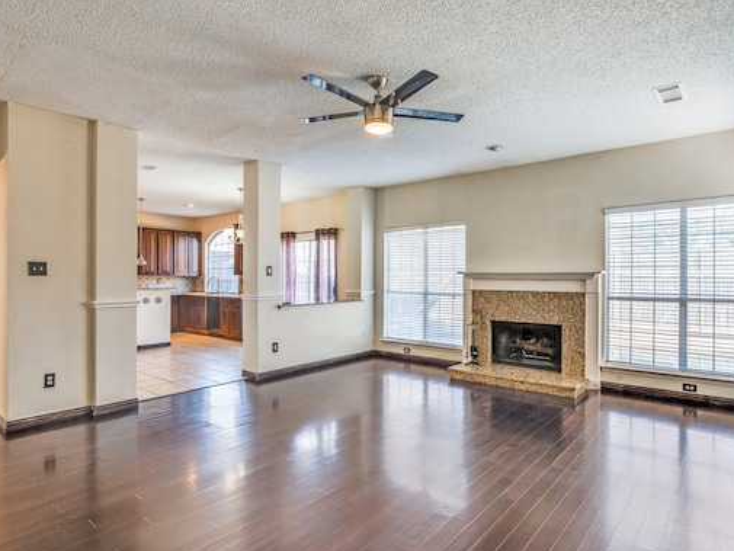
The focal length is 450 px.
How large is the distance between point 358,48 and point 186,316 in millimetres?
9308

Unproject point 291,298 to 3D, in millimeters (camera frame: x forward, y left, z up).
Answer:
(9230, 1493, -475)

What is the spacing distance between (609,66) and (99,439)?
15.9 ft

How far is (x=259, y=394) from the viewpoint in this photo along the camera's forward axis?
17.0 ft

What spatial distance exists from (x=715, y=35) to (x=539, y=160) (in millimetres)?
2907

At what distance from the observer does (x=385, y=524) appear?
2.41m

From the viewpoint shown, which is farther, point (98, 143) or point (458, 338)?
point (458, 338)

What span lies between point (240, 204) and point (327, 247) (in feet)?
7.51

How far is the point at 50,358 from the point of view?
14.2 feet

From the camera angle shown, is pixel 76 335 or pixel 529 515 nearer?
pixel 529 515

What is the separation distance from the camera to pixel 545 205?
557 cm

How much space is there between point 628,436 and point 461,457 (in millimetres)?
1517

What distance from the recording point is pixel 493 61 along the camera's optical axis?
10.1 ft

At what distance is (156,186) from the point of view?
770 centimetres

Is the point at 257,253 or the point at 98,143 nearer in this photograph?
the point at 98,143

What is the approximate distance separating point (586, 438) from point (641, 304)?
2071 mm

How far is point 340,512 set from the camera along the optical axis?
2.54 m

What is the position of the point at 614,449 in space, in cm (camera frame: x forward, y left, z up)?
(332, -191, -135)

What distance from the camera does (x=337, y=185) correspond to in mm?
7367

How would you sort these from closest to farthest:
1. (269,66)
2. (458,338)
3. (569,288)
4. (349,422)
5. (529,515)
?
(529,515)
(269,66)
(349,422)
(569,288)
(458,338)

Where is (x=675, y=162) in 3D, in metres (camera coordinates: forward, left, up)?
(4.56, -3.27, 1.20)

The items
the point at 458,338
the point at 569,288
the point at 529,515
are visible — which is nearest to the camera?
the point at 529,515

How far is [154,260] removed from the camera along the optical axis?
10.9m
